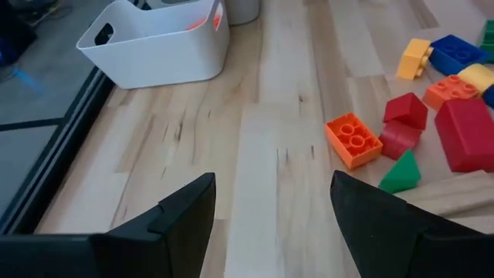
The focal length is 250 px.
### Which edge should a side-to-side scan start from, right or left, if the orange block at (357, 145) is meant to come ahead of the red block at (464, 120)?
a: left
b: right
a

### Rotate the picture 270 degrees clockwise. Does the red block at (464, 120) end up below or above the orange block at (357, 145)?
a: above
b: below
a

